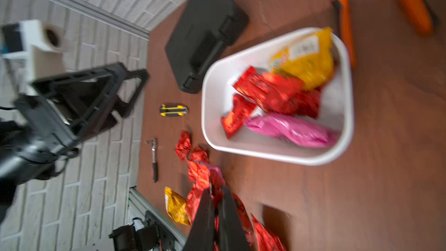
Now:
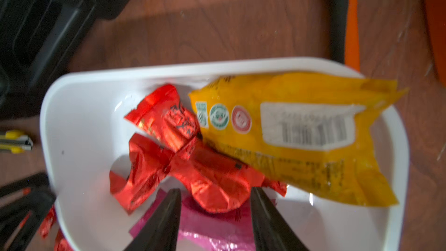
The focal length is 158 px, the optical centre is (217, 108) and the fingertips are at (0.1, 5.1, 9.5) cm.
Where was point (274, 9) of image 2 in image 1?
[309, 22]
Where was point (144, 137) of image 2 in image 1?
[239, 94]
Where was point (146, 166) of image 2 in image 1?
[239, 105]
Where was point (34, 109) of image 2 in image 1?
[195, 88]
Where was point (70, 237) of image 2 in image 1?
[207, 139]
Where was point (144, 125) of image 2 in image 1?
[240, 88]
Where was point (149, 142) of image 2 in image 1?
[241, 96]
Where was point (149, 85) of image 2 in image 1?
[245, 68]
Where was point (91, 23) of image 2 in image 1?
[224, 48]
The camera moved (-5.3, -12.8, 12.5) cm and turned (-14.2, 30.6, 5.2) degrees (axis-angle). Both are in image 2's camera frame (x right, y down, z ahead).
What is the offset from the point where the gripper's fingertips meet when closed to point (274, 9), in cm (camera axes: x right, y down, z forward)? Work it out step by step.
Match in image 1: (309, 22)
Lens distortion: small
Corrected for the turn = (309, 22) rotated by (14.2, -30.6, -5.2) degrees = (213, -25)
Shift in x = 213 - 274 = -61 px
Pixels from centre = 213 - 217 = -4 px
Depth = (focal length · move right - pixels from centre · move ahead) / shift = (158 · (-5.3) - (-4) · 12.5) / (-61) = (-837.4 - (-50)) / (-61) = -787.4 / (-61) = 12.9 cm
Right of the camera ≈ 4.7 cm
Down from the camera ≈ -7.5 cm
From the fingertips = (right, down, depth) - fingertips = (4.7, -7.5, 12.9) - (0.1, 5.1, 9.5) = (4.6, -12.6, 3.4) cm
Between the fingers? no
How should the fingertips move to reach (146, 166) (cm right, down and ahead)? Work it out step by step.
Match in image 1: (239, 105)
Lens distortion: small
Corrected for the turn = (239, 105) rotated by (14.2, -30.6, -5.2) degrees = (147, 64)
Shift in y = 64 - 166 = -102 px
Pixels from centre = 64 - 108 = -44 px
Depth = (focal length · move down - pixels from centre · move ahead) / shift = (158 · (-12.8) - (-44) · 12.5) / (-102) = (-2022.4 - (-550)) / (-102) = -1472.4 / (-102) = 14.4 cm
Right of the camera ≈ -6.4 cm
Down from the camera ≈ 4.9 cm
From the fingertips = (right, down, depth) - fingertips = (-6.4, 4.9, 14.4) - (0.1, 5.1, 9.5) = (-6.5, -0.2, 4.9) cm
Between the fingers? no
